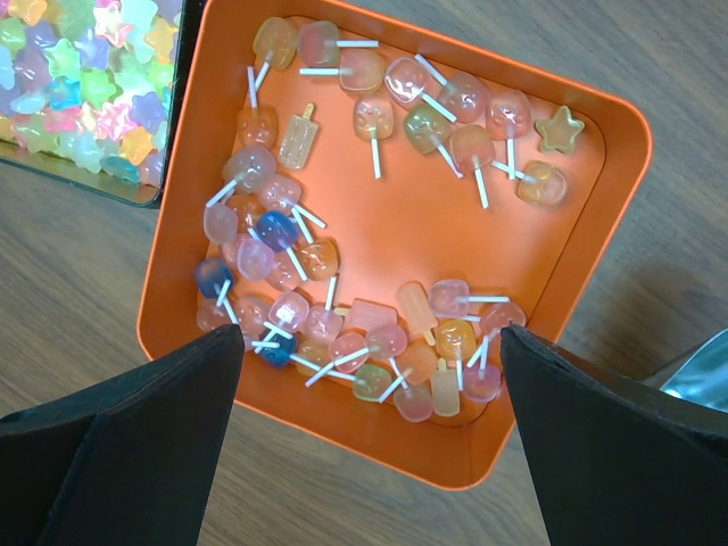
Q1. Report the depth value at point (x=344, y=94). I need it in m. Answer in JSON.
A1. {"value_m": 0.227}

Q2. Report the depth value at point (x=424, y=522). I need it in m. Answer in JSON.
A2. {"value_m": 0.286}

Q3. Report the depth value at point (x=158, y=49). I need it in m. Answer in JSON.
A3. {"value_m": 0.227}

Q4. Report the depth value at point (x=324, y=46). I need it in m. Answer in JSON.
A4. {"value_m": 0.217}

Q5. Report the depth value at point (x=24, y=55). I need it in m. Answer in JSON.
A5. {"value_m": 0.241}

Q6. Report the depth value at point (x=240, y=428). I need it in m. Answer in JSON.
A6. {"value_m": 0.291}

